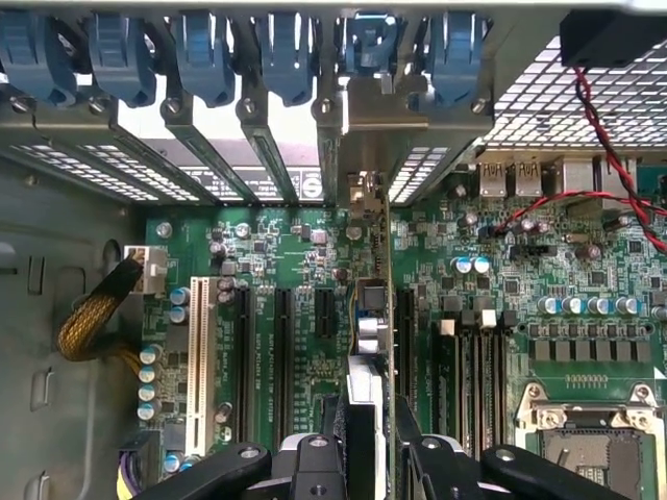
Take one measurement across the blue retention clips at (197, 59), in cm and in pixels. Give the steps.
Real size ≈ 1.2 cm
Opposite edges: (177, 63), (229, 55)
Size in the image = √((229 − 177)² + (63 − 55)²) = 53 px
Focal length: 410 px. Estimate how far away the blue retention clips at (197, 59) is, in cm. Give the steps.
Distance = focal length × real size / size in the image = 410 × 1.2 / 53 = 9.3 cm
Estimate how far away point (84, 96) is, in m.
0.11
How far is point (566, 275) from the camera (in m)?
0.22
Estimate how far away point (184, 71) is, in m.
0.10
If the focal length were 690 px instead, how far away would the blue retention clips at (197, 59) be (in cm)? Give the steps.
Distance = focal length × real size / size in the image = 690 × 1.2 / 53 = 15.6 cm
